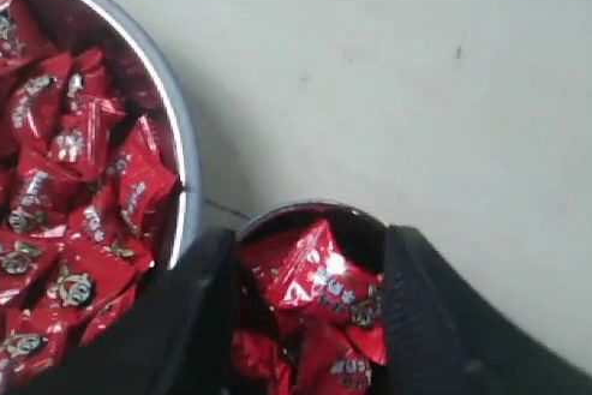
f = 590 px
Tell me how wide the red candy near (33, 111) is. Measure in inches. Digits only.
0.8
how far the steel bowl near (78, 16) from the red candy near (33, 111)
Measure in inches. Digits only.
1.7
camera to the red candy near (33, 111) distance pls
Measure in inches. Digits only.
9.5
